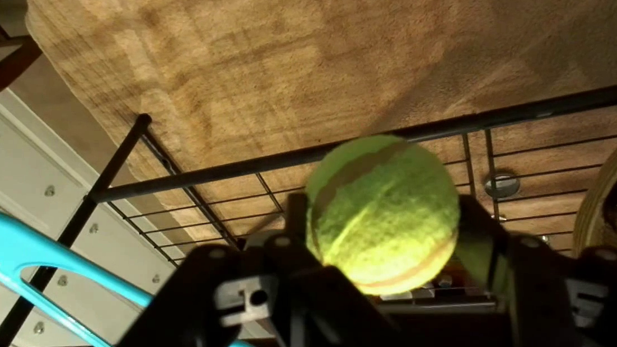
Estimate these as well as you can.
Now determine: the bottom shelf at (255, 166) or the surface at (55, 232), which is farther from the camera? The surface at (55, 232) is farther.
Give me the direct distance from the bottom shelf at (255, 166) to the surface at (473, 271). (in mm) Estimated: 264 millimeters.
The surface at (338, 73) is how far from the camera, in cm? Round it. It's roughly 46 centimeters from the lens.
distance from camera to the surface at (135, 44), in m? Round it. It's 0.46 meters away.
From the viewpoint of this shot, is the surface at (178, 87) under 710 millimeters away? Yes
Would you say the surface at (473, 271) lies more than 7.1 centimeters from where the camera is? Yes
